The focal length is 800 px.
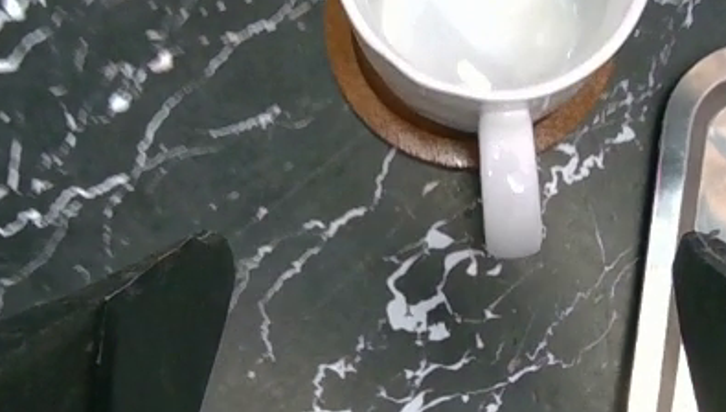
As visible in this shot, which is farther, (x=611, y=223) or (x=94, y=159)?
(x=94, y=159)

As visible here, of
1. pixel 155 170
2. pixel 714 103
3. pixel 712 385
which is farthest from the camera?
pixel 155 170

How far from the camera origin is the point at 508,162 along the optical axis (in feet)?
0.692

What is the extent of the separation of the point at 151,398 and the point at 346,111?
0.195m

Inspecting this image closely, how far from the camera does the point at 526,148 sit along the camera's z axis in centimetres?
21.2

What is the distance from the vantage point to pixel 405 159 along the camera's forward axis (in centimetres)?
30.2

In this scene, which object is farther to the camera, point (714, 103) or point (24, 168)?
point (24, 168)

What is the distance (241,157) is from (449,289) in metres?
0.093

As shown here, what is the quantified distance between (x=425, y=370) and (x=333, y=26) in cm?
13.1

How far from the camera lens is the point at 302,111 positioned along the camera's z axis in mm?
308

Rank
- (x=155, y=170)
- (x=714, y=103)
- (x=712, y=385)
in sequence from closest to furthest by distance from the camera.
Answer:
(x=712, y=385)
(x=714, y=103)
(x=155, y=170)

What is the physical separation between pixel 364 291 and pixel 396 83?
0.098 meters

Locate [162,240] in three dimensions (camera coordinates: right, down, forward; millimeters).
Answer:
(-73, 12, 312)

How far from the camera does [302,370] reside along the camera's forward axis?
30.3 centimetres

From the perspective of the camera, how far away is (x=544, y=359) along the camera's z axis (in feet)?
0.958

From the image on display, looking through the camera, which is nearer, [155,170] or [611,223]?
[611,223]

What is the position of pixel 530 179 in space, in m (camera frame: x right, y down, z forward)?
(0.045, -0.007, 0.212)

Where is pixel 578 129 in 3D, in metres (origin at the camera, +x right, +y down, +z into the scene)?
(0.082, -0.029, 0.295)

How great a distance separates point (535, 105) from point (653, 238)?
0.100 metres

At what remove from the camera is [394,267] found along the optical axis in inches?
11.85

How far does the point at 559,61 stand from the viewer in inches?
8.13

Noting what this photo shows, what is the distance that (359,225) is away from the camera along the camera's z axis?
11.95 inches

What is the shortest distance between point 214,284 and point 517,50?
0.105 meters
